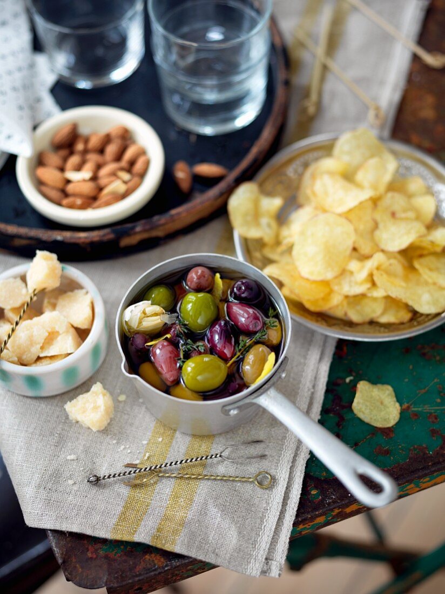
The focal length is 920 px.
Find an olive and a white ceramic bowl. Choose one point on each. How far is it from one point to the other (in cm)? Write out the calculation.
Olive: at (203, 373), depth ≈ 51.7 cm
White ceramic bowl: at (88, 126), depth ≈ 66.1 cm
Difference in the image plane ≈ 18.6 cm
Depth difference = 66.1 − 51.7 = 14.4 cm
Distance = √(difference in the image plane² + depth difference²) = √(18.6² + 14.4²) = 23.5 cm
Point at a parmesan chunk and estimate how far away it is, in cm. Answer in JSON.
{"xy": [92, 408], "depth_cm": 56.1}
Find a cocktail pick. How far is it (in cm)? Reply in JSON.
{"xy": [185, 461], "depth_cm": 55.2}
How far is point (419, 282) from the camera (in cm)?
59.1
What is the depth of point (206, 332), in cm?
54.2
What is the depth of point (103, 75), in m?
0.703
